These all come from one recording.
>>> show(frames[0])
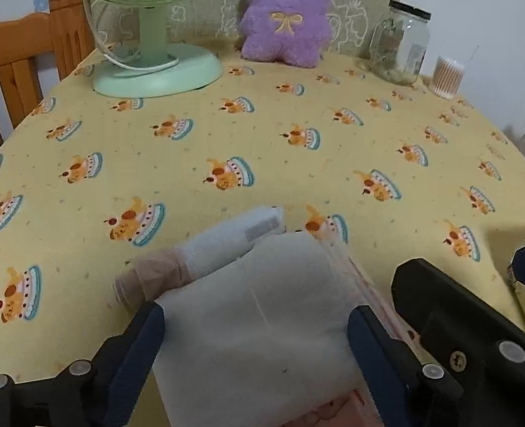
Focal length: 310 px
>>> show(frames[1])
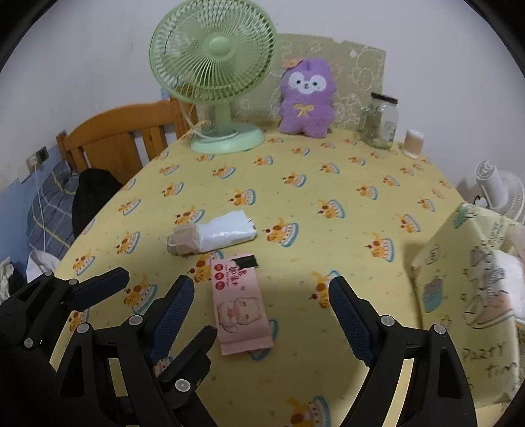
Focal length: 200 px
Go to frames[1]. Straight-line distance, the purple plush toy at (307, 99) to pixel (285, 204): 31 cm.
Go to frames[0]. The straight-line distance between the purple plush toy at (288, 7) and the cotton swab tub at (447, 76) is 30 cm.
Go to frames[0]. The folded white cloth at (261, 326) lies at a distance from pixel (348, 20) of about 56 cm.
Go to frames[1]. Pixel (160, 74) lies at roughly 23 cm from the camera.
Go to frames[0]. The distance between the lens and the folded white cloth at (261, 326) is 11 cm.
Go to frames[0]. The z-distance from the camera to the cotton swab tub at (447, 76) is 43 cm.
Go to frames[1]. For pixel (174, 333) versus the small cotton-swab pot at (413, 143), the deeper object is the small cotton-swab pot at (413, 143).
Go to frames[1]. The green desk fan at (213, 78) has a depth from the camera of 25 cm.
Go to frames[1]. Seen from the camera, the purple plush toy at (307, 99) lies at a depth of 39 cm.
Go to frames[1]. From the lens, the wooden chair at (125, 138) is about 62 cm away.
